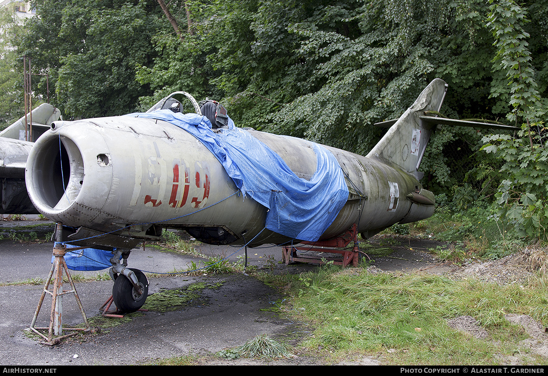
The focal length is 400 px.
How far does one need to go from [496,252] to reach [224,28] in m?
14.1

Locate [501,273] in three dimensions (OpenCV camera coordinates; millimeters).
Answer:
(3573, 1348, 6215)

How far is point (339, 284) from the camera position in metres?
6.08

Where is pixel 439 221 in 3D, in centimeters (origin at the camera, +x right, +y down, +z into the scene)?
(513, 104, 1230)

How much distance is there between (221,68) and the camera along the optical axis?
61.6 ft

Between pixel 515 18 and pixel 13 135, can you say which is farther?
pixel 13 135

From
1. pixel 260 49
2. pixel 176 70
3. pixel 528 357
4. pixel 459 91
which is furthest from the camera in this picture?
pixel 176 70

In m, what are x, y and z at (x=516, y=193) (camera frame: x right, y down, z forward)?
(4.47, 0.11, 7.30)

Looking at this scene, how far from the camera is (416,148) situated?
32.1 feet

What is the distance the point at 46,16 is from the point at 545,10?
2514cm

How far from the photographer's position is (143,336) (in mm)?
4410

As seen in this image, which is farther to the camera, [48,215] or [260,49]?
[260,49]

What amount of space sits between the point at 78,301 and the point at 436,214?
36.3 feet

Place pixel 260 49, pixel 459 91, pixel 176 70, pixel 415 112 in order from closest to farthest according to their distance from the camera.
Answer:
pixel 415 112
pixel 459 91
pixel 260 49
pixel 176 70

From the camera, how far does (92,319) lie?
16.2ft

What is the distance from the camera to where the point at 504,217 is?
7.42 meters

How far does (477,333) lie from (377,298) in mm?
1296

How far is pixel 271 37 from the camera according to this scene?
1474cm

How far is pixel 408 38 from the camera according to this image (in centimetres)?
1092

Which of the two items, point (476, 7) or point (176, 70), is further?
point (176, 70)

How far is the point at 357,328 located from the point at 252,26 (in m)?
13.0

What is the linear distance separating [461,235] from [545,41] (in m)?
5.80

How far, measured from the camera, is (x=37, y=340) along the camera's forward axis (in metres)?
4.17
